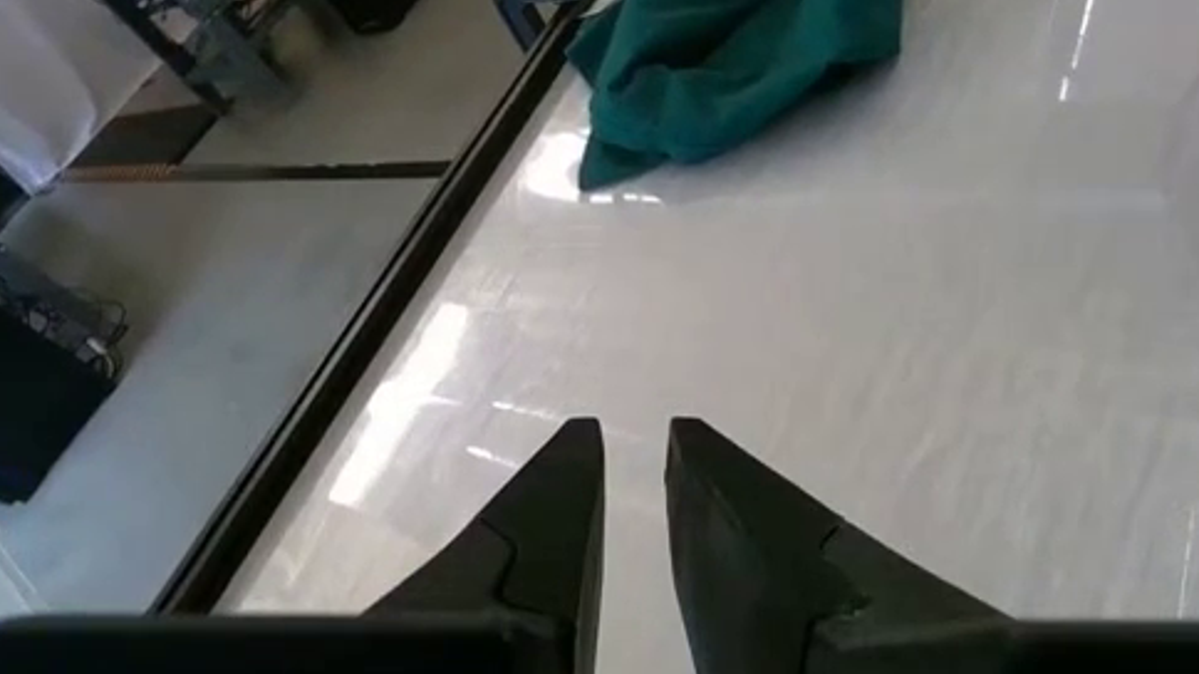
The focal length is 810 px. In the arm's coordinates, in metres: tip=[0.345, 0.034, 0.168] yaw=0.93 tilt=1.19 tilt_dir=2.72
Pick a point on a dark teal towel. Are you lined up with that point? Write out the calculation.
Dark teal towel: at (749, 16)
Spot straight below the gripper: below the image
Offset right in the image ≈ 0.028 m
Offset up in the image ≈ 0.386 m
Image right, in the arm's axes = (cos(yaw), sin(yaw)) = (cos(0.93), sin(0.93)) = (0.598, 0.802)
Image up, in the arm's axes = (-sin(yaw), cos(yaw)) = (-0.802, 0.598)
Move = offset right · image right + offset up · image up = 0.028 · (0.598, 0.802) + 0.386 · (-0.802, 0.598) = (-0.293, 0.253) m
Goal = tip + move = (0.345, 0.034) + (-0.293, 0.253) = (0.052, 0.287) m
Distance to move = √((-0.293)² + 0.253²) = 0.387 m
Lined up (within 0.02 m)? 0.387 ≥ 0.02, so no
